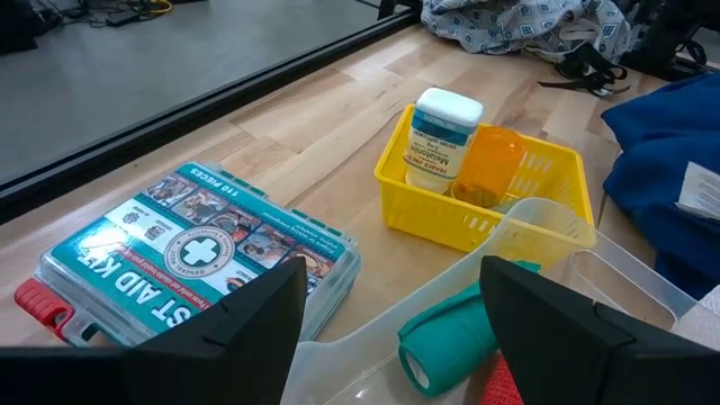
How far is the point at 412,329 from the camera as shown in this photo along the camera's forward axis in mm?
205

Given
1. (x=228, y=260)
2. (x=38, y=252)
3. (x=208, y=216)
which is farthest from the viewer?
(x=38, y=252)

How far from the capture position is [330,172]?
327mm

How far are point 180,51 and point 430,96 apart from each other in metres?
2.354

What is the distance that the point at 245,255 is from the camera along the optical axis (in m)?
0.198

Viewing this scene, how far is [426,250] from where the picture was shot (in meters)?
0.281

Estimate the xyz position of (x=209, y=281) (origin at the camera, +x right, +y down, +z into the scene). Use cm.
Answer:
(-7.8, 3.8, 18.4)

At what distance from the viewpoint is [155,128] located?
1.052 feet

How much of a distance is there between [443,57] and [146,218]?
0.469 metres

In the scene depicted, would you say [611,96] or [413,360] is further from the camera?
[611,96]

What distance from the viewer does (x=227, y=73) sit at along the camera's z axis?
203.2 cm

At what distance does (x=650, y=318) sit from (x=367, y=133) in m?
0.282

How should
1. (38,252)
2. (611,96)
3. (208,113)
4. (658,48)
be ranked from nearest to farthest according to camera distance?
(38,252), (208,113), (611,96), (658,48)

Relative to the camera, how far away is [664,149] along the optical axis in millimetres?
310

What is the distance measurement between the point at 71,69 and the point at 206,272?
92.11 inches

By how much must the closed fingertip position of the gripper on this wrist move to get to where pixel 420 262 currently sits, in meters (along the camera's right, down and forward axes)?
(0.032, 0.023, 0.162)

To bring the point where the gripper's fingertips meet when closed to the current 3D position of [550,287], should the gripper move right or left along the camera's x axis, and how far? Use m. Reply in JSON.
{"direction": "right", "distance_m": 0.032}

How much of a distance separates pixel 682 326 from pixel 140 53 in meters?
2.563

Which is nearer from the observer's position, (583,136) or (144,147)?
(144,147)

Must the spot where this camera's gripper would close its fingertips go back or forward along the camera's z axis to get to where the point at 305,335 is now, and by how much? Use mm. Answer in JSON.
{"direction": "forward", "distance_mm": 75}

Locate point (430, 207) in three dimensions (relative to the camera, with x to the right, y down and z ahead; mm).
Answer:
(47, 1, 254)

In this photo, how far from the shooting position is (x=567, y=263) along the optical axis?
11.29 inches

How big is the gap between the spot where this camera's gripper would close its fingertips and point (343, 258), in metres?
0.102

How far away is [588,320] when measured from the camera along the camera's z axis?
0.217ft

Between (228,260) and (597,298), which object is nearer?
(228,260)

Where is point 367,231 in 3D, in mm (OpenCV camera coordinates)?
(3, 20, 286)

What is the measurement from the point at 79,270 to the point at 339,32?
109.33 inches
